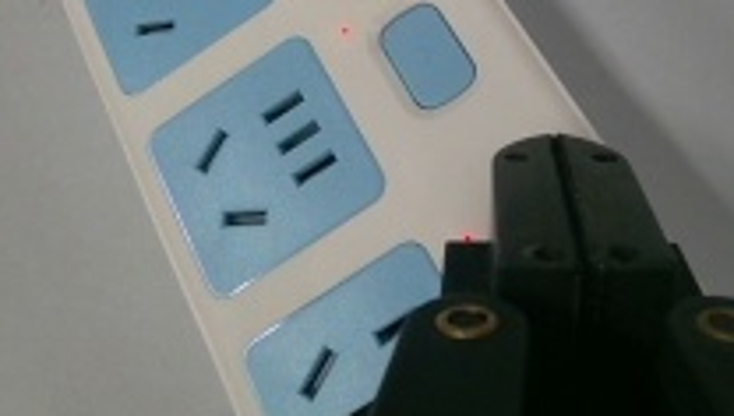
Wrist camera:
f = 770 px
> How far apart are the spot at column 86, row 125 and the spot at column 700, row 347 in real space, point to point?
About 15.4 centimetres.
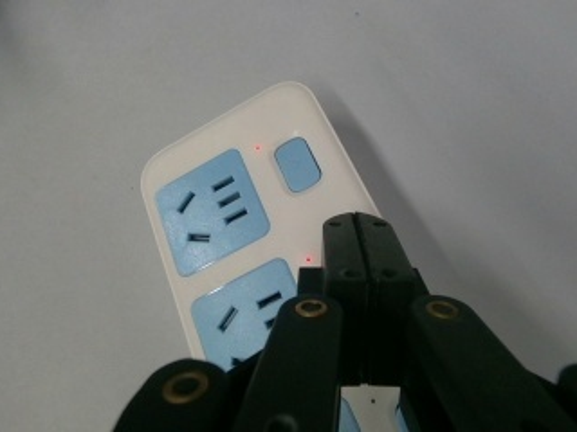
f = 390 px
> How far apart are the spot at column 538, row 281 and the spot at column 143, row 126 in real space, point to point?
About 17.5 centimetres.
